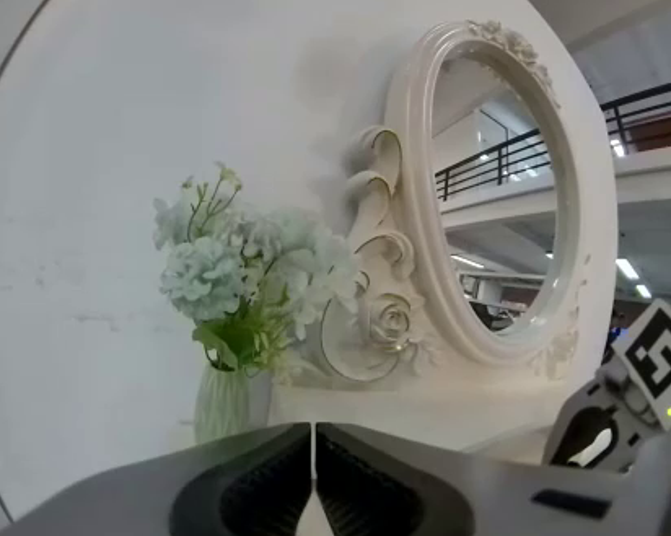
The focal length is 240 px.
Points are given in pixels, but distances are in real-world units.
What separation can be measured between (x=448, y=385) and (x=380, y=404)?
0.142 m

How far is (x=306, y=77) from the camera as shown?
12.72 inches

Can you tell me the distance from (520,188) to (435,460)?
153.06 inches

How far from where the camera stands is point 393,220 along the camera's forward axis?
30.0 cm

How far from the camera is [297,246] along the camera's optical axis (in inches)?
5.86

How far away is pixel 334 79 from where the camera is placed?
1.101 ft

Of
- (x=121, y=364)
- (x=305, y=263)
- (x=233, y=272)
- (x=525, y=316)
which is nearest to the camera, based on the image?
(x=233, y=272)

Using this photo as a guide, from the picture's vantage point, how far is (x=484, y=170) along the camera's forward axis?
12.810 ft

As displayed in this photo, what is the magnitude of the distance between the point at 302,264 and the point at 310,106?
0.293 metres

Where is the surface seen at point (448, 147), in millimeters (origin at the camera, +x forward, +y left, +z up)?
(4124, -2041, 2186)

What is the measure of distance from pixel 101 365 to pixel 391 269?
16.03 inches

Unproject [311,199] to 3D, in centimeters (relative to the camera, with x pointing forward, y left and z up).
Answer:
(32.1, 3.0, 9.1)

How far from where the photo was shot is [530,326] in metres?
0.417

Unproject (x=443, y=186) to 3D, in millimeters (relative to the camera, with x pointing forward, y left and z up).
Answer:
(4226, -1936, 1474)

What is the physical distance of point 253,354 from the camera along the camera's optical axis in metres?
0.159

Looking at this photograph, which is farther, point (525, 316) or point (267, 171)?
point (525, 316)

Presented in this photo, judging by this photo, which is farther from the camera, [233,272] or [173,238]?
[173,238]

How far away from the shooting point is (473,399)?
1.074 ft

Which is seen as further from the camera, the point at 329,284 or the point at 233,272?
the point at 329,284

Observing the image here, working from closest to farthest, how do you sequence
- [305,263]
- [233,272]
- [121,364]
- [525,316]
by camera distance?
[233,272], [305,263], [121,364], [525,316]

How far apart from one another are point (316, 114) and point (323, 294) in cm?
29.6

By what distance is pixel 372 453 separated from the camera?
0.222 feet

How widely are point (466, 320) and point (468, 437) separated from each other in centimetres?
16.0
